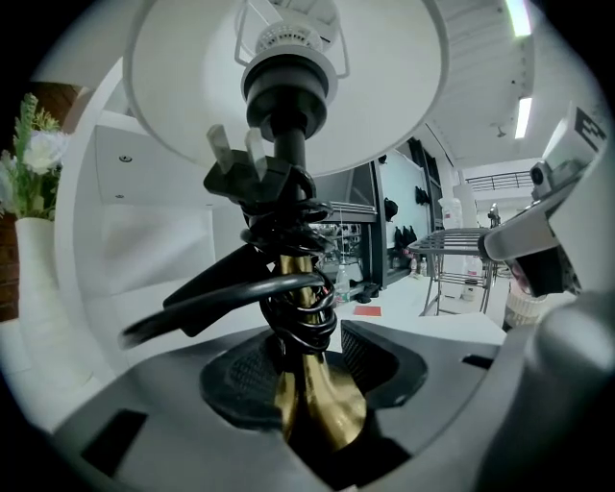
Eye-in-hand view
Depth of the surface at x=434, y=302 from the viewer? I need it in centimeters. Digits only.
136.5
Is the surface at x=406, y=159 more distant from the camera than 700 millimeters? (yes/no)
Yes.
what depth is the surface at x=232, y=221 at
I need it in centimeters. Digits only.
30.8
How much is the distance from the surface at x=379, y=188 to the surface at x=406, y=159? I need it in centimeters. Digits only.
126.1
